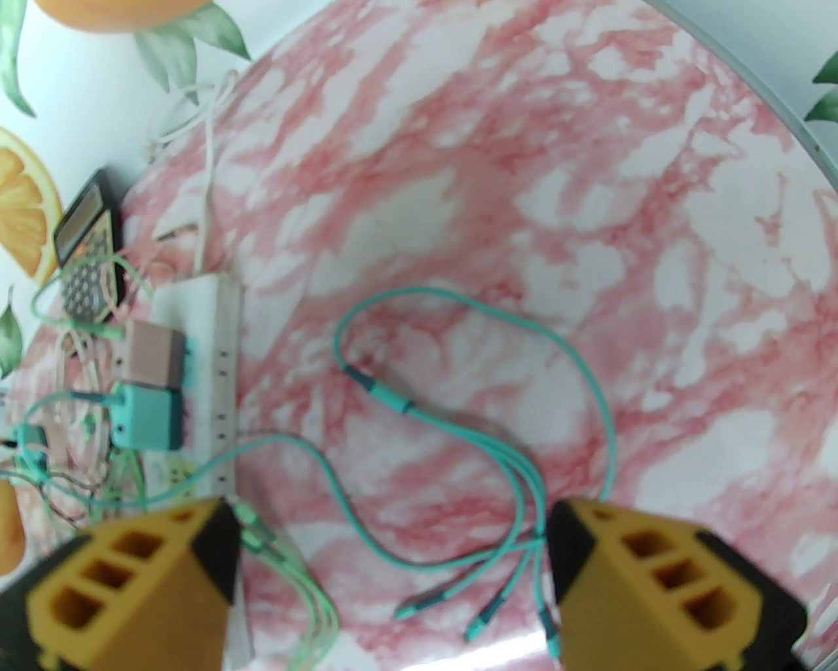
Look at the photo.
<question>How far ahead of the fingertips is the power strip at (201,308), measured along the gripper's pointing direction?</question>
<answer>189 millimetres</answer>
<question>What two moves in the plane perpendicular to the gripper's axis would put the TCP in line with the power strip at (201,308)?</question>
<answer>left by 130 millimetres; down by 36 millimetres</answer>
